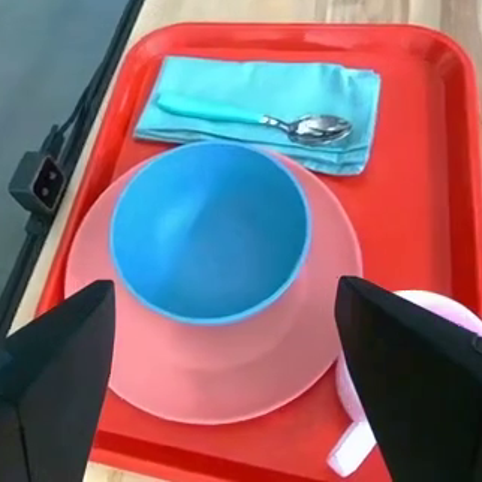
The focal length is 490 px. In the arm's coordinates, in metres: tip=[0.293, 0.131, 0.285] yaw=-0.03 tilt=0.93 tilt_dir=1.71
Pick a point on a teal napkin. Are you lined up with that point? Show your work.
Teal napkin: at (285, 90)
Going straight down, the gripper lands at: (282, 444)
Offset right in the image ≈ 0.039 m
Offset up in the image ≈ 0.331 m
Image right, in the arm's axes = (cos(yaw), sin(yaw)) = (cos(-0.03), sin(-0.03)) = (1.000, -0.030)
Image up, in the arm's axes = (-sin(yaw), cos(yaw)) = (0.030, 1.000)
Move = offset right * image right + offset up * image up = 0.039 * (1.000, -0.030) + 0.331 * (0.030, 1.000) = (0.049, 0.330) m
Target = tip + move = (0.293, 0.131) + (0.049, 0.330) = (0.342, 0.461) m
Length of the move = sqrt(0.049^2 + 0.330^2) = 0.334 m
Lined up (within 0.02 m)? 0.334 >= 0.02, so no
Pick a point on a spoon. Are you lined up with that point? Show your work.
Spoon: at (315, 129)
Going straight down, the gripper lands at: (282, 444)
Offset right in the image ≈ 0.061 m
Offset up in the image ≈ 0.274 m
Image right, in the arm's axes = (cos(yaw), sin(yaw)) = (cos(-0.03), sin(-0.03)) = (1.000, -0.030)
Image up, in the arm's axes = (-sin(yaw), cos(yaw)) = (0.030, 1.000)
Move = offset right * image right + offset up * image up = 0.061 * (1.000, -0.030) + 0.274 * (0.030, 1.000) = (0.069, 0.272) m
Target = tip + move = (0.293, 0.131) + (0.069, 0.272) = (0.362, 0.403) m
Length of the move = sqrt(0.069^2 + 0.272^2) = 0.281 m
Lined up (within 0.02 m)? 0.281 >= 0.02, so no
